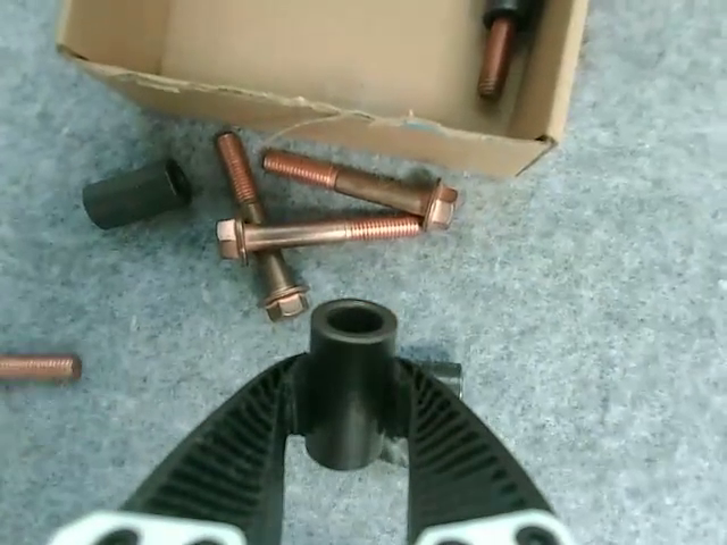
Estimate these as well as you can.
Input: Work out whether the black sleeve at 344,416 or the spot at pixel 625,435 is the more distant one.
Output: The spot at pixel 625,435.
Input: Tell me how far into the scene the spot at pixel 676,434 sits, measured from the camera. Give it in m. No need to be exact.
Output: 0.20m.
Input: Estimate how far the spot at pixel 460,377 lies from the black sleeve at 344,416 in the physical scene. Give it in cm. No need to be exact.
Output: 9cm.
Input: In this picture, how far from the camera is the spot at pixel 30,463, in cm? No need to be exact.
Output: 21cm.
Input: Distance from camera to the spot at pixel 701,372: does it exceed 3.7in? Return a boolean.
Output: True
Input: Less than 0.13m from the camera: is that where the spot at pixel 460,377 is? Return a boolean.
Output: False
